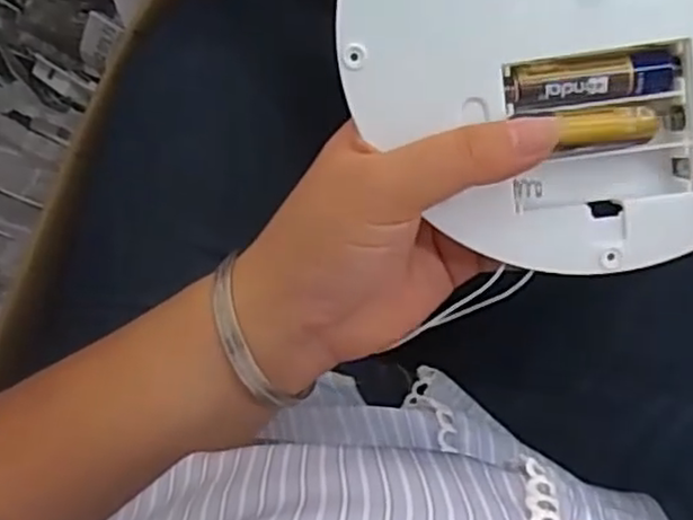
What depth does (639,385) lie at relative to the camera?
521mm

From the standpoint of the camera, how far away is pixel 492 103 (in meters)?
0.24

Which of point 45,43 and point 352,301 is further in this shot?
point 45,43

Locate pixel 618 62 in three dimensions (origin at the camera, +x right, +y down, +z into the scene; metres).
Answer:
(0.085, -0.062, 0.240)

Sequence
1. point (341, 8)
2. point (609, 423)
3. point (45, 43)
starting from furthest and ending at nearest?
point (45, 43)
point (609, 423)
point (341, 8)

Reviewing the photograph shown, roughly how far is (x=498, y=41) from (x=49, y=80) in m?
0.49

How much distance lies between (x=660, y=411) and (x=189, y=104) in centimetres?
36.3

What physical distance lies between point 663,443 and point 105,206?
38.8 cm

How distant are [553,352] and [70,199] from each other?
0.34 meters

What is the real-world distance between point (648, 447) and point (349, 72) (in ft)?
1.27

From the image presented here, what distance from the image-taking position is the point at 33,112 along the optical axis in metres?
0.59

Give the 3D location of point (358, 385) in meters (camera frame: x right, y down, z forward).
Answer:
(0.006, 0.068, 0.414)

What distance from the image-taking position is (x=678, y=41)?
9.26 inches

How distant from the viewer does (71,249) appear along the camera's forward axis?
0.45 m

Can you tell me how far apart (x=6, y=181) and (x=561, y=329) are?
44.6cm

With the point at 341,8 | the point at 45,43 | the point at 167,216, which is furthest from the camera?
the point at 45,43

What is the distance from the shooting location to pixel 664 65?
0.24 m

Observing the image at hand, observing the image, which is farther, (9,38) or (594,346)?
(9,38)

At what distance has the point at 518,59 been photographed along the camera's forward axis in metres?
0.24

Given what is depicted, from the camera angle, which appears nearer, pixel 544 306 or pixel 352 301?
pixel 352 301

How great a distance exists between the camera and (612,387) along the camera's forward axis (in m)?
0.53

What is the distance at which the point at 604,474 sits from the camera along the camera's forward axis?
0.52 metres

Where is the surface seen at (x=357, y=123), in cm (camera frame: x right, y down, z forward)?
(0.3, -4.3, 24.0)
